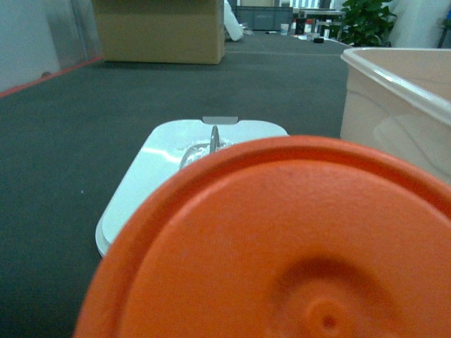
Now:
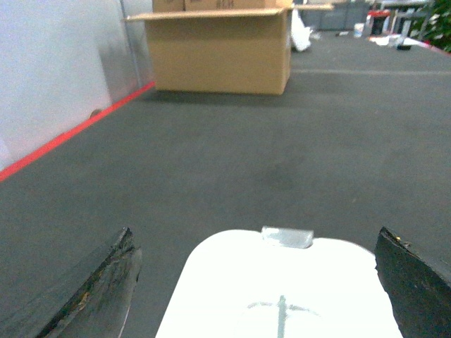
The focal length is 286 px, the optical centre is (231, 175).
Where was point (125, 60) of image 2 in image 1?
[71, 31]
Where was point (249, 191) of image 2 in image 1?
[193, 109]
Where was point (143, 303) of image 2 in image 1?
[119, 155]
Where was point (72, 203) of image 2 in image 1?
[44, 119]
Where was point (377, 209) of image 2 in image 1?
[283, 113]
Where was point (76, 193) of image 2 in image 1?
[46, 115]
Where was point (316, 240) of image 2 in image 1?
[241, 121]
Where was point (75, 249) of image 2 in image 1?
[57, 138]
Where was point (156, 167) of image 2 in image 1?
[114, 100]
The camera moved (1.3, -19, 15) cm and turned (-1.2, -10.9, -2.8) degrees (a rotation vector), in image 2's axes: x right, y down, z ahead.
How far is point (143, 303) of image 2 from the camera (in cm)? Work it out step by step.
Match in image 1: (119, 155)
Lens distortion: small
With the camera's turn undone = (119, 155) rotated by (1.2, 10.9, 2.8) degrees = (179, 146)
Disparity in y = 146 − 303 = -157 px
Pixels from centre = 146 − 175 = -29 px
Depth = (focal length × move down − pixels from centre × move ahead) / disparity = (286 × (-19) − (-29) × 15) / (-157) = (-5434 − (-435)) / (-157) = -4999 / (-157) = 31.8 cm
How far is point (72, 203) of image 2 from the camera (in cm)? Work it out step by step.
Match in image 1: (44, 119)
Lens distortion: small
With the camera's turn undone = (44, 119) rotated by (1.2, 10.9, 2.8) degrees = (116, 111)
Disparity in y = 111 − 203 = -92 px
Pixels from centre = 111 − 175 = -64 px
Depth = (focal length × move down − pixels from centre × move ahead) / disparity = (286 × (-19) − (-64) × 15) / (-92) = (-5434 − (-960)) / (-92) = -4474 / (-92) = 48.6 cm
